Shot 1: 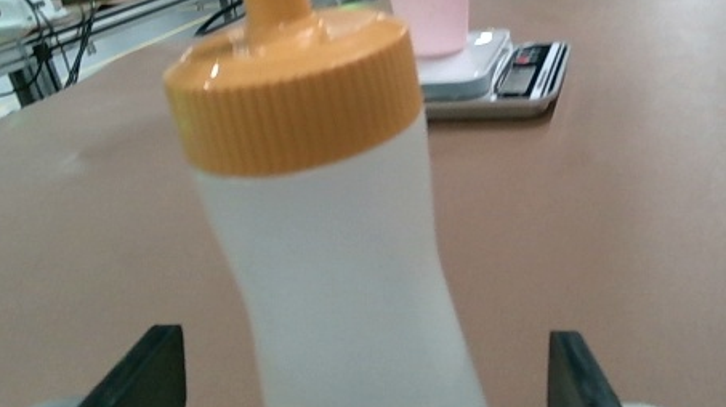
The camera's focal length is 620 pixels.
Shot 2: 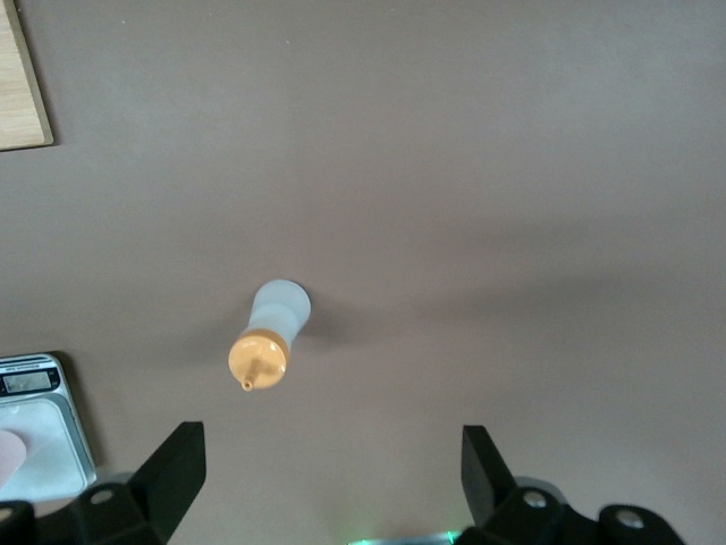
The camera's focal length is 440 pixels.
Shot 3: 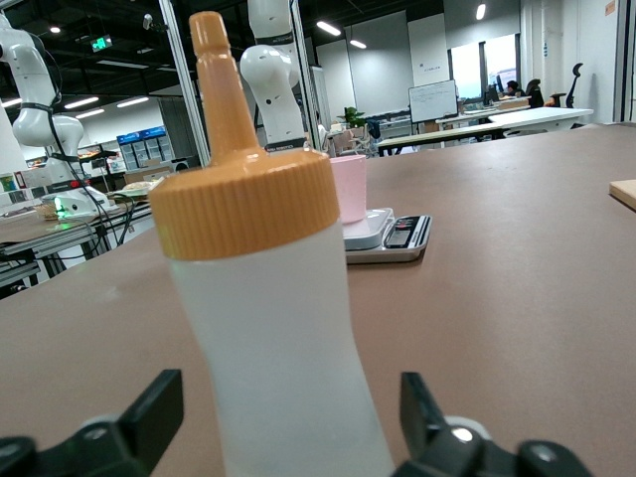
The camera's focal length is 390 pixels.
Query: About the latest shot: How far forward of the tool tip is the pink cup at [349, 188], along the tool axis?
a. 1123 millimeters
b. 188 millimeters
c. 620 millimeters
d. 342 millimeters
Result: d
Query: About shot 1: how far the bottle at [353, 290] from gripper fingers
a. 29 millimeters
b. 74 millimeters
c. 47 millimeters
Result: c
